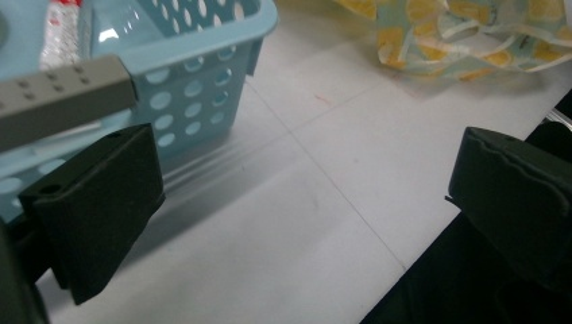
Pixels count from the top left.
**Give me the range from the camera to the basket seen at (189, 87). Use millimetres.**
about 123 millimetres

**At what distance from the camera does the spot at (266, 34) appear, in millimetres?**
about 111 millimetres

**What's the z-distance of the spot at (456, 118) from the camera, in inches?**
about 9.6 inches

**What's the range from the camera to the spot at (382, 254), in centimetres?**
about 16.7 centimetres

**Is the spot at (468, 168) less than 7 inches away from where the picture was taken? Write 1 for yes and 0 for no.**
1

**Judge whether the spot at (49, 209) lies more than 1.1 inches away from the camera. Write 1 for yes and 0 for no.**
1

